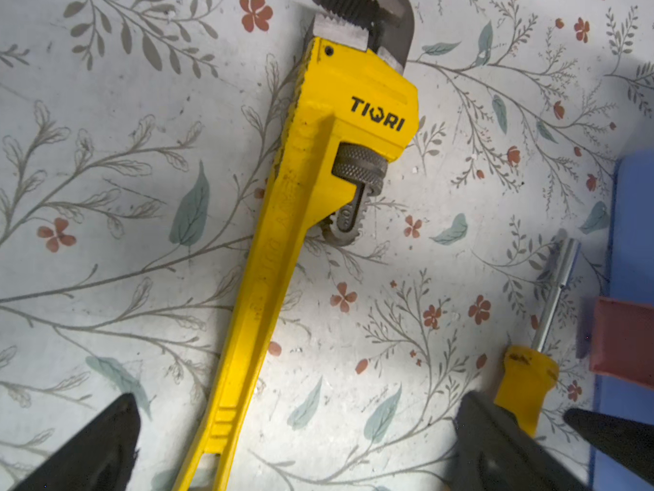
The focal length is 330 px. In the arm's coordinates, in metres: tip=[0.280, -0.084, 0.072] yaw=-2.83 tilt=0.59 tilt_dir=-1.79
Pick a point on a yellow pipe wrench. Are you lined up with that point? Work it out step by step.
Yellow pipe wrench: at (316, 197)
Where the gripper would land: (258, 356)
Offset right in the picture ≈ 0.024 m
Offset up in the picture ≈ 0.064 m
Picture right, in the arm's axes = (cos(yaw), sin(yaw)) = (cos(-2.83), sin(-2.83)) = (-0.952, -0.307)
Picture up, in the arm's axes = (-sin(yaw), cos(yaw)) = (0.307, -0.952)
Move = offset right × picture right + offset up × picture up = 0.024 × (-0.952, -0.307) + 0.064 × (0.307, -0.952) = (-0.003, -0.068) m
Target = tip + move = (0.280, -0.084) + (-0.003, -0.068) = (0.277, -0.152) m
Distance to move = √((-0.003)² + (-0.068)²) = 0.068 m
Lined up (within 0.02 m)? 0.068 ≥ 0.02, so no
